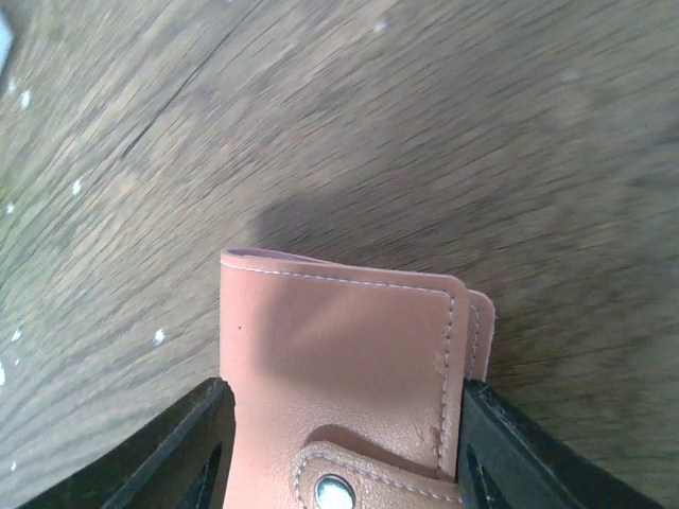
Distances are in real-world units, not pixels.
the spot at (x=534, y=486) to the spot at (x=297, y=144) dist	10.1 cm
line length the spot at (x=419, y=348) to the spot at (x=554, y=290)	3.2 cm
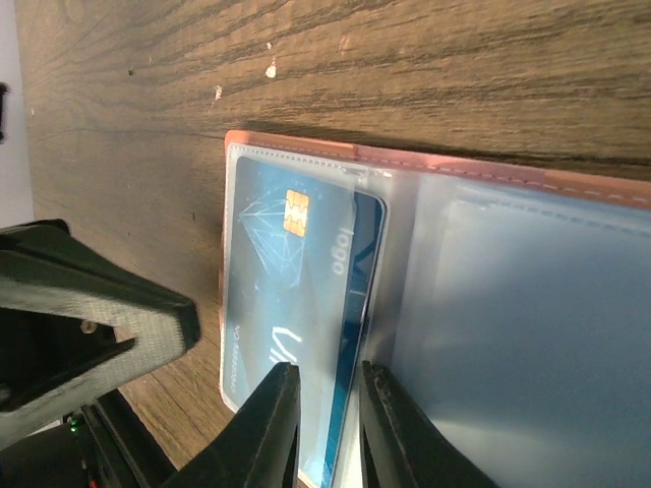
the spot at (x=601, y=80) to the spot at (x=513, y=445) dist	6.6 cm
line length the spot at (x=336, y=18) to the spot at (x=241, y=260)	7.3 cm
